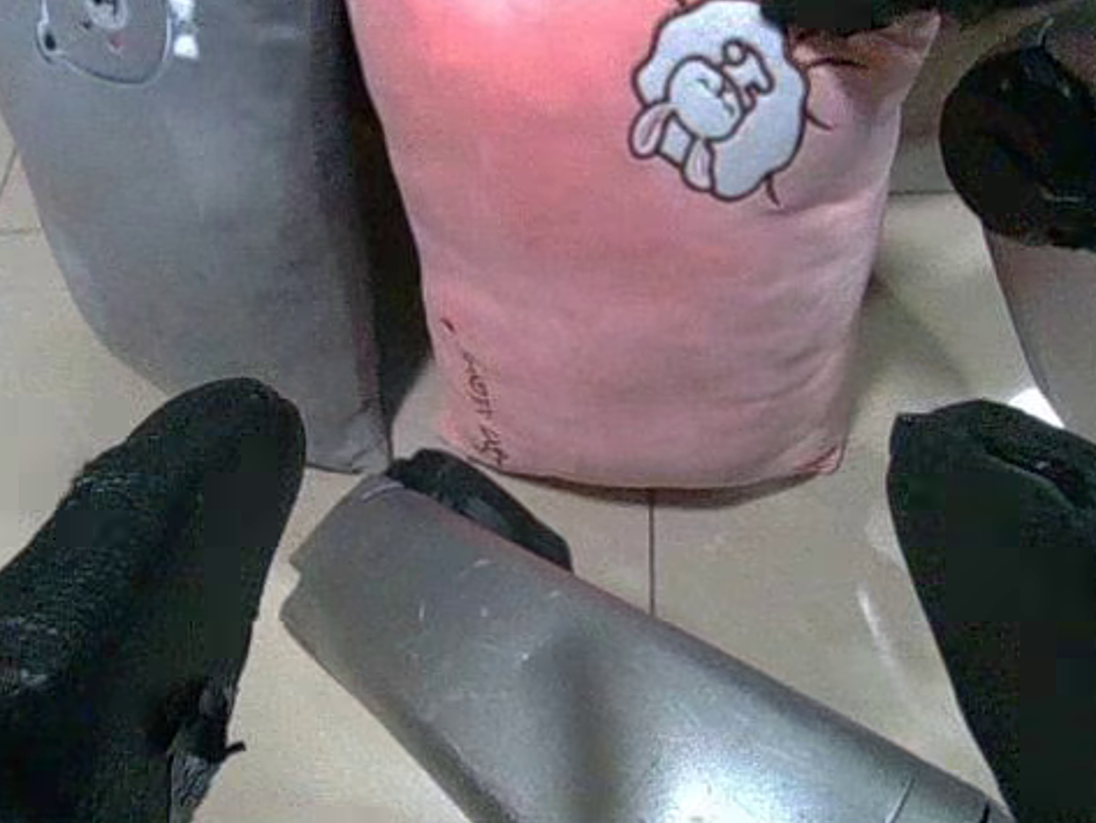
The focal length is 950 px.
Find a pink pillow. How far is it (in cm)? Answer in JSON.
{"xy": [643, 175], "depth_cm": 41.7}
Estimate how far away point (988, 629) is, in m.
0.09
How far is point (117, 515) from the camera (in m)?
0.07
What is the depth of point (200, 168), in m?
0.47
